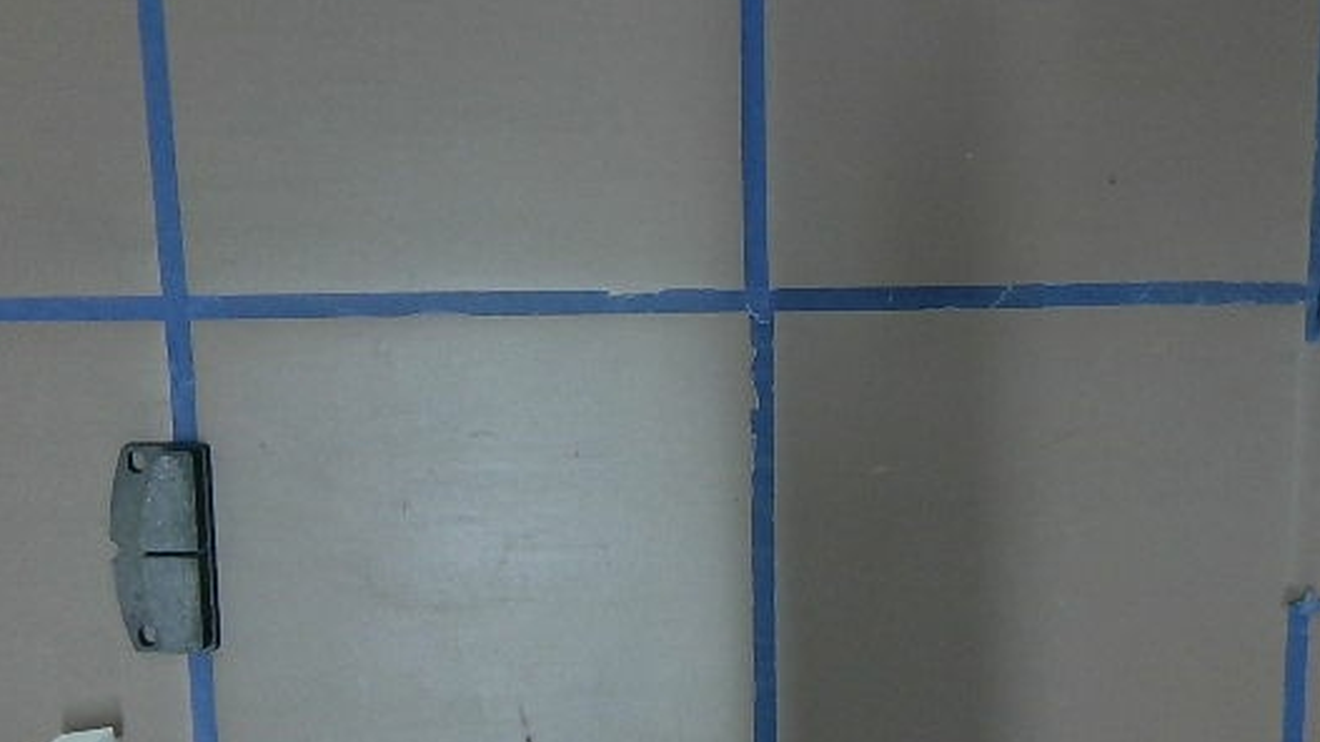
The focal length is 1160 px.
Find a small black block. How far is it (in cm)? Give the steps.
Pixel: (166, 545)
Edges: (158, 443), (169, 653)
Span in the image = √((169 - 158)² + (653 - 443)²) = 210 px
True span ≈ 8.9 cm
Depth = focal length × true span / span in the image = 1160 × 8.9 / 210 = 49.2 cm
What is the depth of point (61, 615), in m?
0.49
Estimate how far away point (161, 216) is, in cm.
47.1
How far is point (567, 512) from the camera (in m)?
0.50
